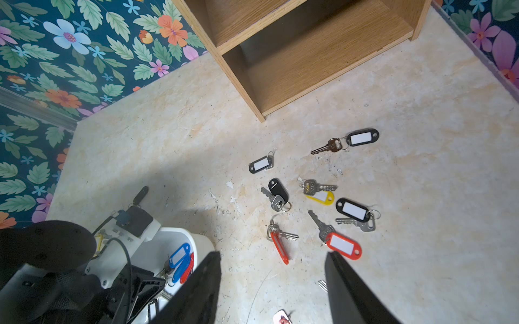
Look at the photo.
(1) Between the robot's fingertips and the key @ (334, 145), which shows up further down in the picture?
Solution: the robot's fingertips
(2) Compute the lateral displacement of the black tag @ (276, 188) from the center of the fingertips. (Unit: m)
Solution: right: 0.015 m
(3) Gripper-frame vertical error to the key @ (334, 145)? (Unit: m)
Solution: down: 0.034 m
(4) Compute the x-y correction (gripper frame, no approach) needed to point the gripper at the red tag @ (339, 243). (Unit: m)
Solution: right: 0.102 m / down: 0.131 m
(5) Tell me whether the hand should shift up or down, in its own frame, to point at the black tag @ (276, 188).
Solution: down
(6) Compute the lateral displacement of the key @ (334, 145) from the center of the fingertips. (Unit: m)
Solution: right: 0.113 m
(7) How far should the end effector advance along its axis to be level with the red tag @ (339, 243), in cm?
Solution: 12.1 cm
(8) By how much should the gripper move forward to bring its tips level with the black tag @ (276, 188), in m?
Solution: 0.204 m
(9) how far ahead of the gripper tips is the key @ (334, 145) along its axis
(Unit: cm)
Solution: 22.8 cm
